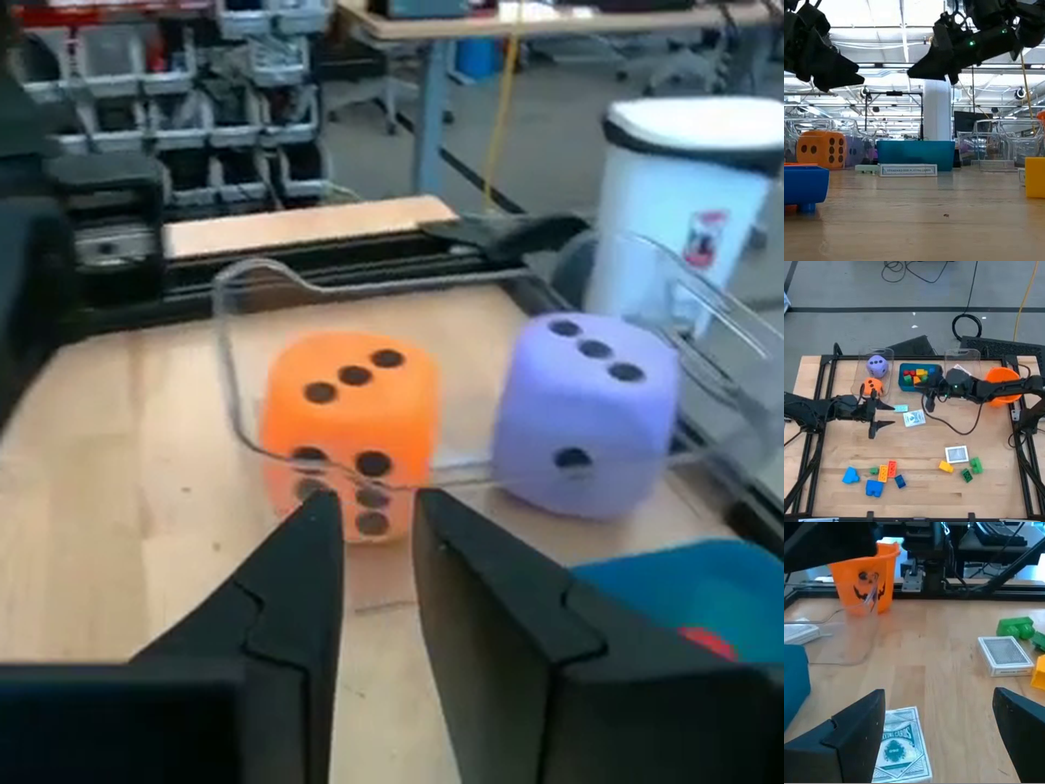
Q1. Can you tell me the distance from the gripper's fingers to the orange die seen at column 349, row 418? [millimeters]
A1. 201

